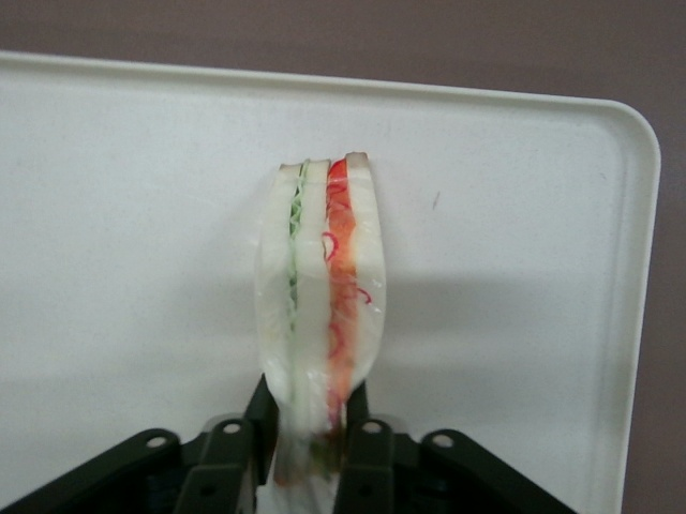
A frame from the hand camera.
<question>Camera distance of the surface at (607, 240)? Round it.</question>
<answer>24cm</answer>
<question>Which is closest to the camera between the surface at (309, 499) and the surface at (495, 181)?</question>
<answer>the surface at (309, 499)</answer>
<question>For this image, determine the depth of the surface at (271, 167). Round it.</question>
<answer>22cm</answer>
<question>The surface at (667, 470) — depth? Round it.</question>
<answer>25cm</answer>
